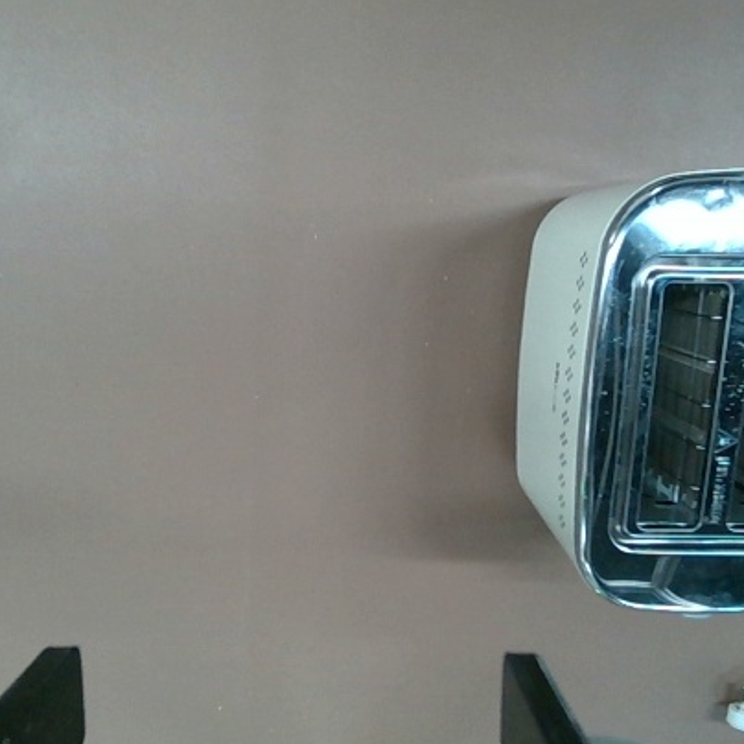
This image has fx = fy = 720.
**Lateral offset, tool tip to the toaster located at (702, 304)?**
right: 21.2 centimetres

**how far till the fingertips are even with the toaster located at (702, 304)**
about 24.2 centimetres

